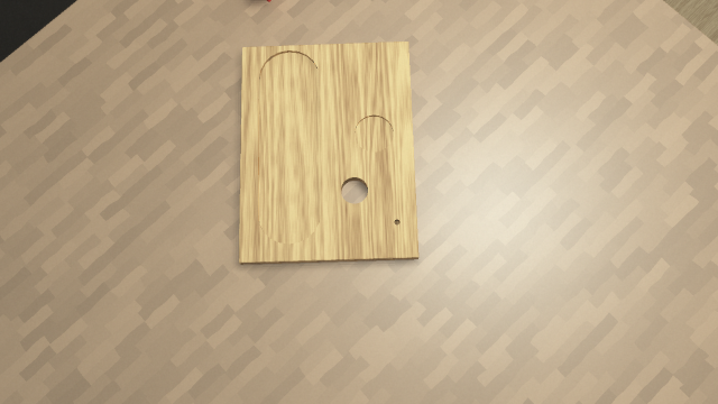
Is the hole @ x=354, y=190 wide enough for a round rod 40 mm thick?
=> Nope.
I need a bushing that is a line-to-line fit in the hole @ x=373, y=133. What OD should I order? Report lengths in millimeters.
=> 33 mm.
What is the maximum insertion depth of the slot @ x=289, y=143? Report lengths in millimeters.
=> 4 mm.
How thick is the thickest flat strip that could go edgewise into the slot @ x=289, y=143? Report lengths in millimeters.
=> 52 mm.
